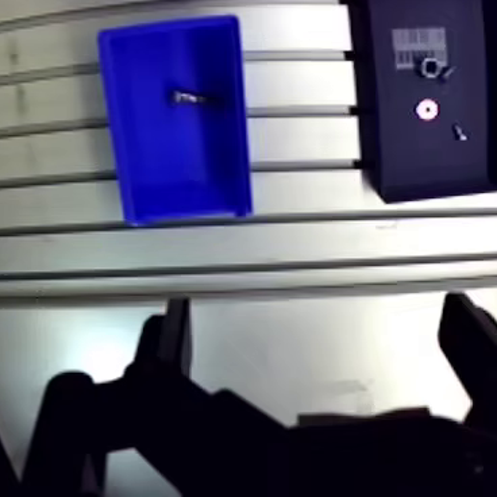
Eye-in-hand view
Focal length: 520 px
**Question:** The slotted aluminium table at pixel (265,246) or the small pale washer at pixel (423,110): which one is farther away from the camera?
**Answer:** The slotted aluminium table is the farther one.

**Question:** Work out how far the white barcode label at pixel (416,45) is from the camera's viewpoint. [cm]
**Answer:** Maybe 40.7 cm.

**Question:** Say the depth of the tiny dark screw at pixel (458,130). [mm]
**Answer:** The camera is 434 mm from the tiny dark screw at pixel (458,130).

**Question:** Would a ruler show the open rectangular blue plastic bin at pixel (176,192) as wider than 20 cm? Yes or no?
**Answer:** No.

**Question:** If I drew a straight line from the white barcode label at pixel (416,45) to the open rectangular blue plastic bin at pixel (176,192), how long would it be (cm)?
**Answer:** Straight line: 25.1 cm.

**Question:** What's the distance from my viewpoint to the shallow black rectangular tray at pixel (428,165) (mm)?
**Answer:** Roughly 452 mm from the viewpoint.

